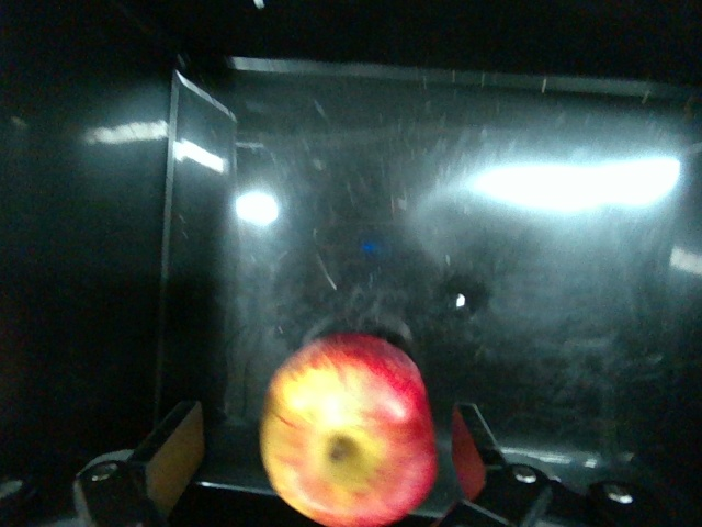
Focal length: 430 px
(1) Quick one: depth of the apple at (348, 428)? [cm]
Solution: 14.5
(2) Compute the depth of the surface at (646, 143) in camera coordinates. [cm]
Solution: 19.4
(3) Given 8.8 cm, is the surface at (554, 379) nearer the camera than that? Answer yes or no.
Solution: no
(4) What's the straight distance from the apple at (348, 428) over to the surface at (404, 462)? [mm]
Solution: 22
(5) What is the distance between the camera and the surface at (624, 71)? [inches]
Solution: 7.3
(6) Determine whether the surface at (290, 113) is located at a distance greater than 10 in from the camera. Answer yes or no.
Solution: no
